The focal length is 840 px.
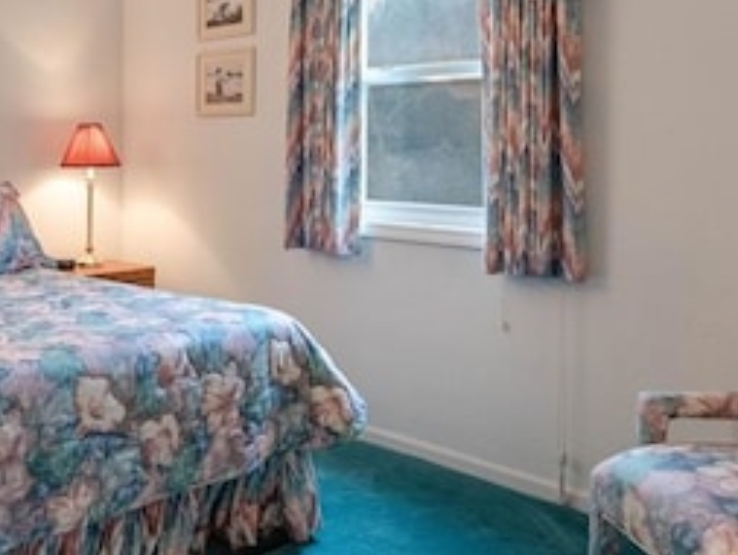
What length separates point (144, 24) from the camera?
422 cm

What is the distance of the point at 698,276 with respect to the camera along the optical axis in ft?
9.42

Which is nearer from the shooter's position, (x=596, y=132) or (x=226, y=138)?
(x=596, y=132)

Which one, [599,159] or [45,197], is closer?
[599,159]

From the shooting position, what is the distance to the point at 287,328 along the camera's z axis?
2563mm

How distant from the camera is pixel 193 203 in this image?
4133mm

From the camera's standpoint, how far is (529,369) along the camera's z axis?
127 inches

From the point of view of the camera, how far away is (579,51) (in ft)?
9.54

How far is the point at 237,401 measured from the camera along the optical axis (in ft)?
7.73

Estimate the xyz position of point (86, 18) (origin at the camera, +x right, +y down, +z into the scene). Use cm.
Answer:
(-148, -136, 411)

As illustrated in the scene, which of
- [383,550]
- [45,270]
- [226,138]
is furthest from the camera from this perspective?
[226,138]

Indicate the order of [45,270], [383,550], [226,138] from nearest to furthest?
[383,550] → [45,270] → [226,138]

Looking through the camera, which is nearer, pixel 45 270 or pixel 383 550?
pixel 383 550

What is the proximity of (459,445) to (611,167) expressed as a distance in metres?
1.18

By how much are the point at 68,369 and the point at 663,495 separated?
1.31 m

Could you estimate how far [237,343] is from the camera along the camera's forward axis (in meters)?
2.37

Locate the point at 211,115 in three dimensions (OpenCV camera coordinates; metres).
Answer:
(-0.77, -0.79, 3.99)

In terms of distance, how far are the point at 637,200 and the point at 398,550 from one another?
1323 millimetres

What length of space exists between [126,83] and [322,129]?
1.48 m

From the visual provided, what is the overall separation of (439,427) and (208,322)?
4.47 ft

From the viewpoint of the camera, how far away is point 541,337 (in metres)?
3.19

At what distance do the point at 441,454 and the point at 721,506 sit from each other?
1612 millimetres

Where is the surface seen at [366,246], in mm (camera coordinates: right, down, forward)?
(-34, -137, 3575)
